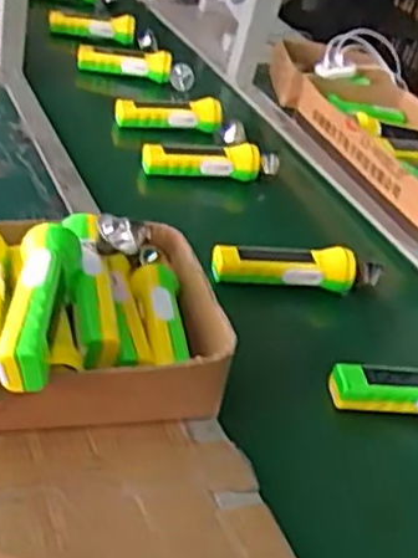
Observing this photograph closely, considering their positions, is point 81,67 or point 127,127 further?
point 81,67

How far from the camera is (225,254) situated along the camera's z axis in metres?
0.862

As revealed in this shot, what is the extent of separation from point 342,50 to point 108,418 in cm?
98.1

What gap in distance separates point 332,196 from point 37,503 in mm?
752

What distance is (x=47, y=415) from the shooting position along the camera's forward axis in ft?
1.987

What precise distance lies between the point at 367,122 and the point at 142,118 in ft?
1.145

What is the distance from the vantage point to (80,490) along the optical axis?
1.901ft

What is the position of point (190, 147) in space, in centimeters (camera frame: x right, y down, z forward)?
(-2.7, -18.5, 108.3)

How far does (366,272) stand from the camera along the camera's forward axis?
90.6cm

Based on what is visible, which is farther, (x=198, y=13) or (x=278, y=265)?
(x=198, y=13)

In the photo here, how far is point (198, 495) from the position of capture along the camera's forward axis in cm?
59.7

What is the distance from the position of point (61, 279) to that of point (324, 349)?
35.9 cm

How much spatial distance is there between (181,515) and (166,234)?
0.304m

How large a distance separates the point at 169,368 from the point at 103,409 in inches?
2.71

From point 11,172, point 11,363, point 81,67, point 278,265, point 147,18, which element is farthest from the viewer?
point 147,18

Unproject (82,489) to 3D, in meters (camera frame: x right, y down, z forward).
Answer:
(-0.100, 0.166, 0.580)

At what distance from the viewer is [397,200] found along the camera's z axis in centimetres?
105.6

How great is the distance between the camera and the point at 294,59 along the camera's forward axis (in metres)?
1.471

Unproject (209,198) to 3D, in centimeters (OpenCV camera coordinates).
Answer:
(0.0, -11.4, 108.9)

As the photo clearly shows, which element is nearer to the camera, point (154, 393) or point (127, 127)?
point (154, 393)

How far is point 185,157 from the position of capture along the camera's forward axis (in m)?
1.035

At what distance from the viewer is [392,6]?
234.1 centimetres

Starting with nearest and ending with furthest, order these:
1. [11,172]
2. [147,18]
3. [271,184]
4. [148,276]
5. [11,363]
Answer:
[11,363]
[148,276]
[11,172]
[271,184]
[147,18]
